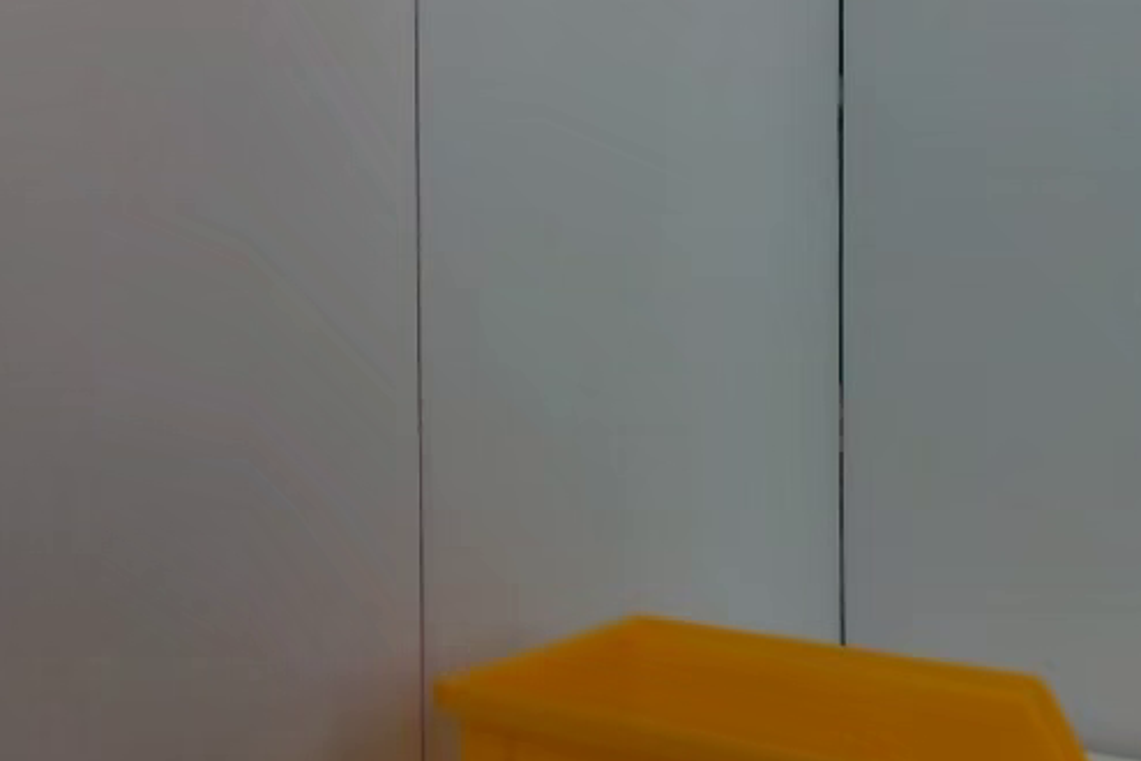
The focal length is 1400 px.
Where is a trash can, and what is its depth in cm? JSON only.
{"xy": [775, 752], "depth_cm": 44.4}
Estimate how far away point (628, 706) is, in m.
0.617
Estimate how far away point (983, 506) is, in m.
0.866
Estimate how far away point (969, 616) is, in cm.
87.4
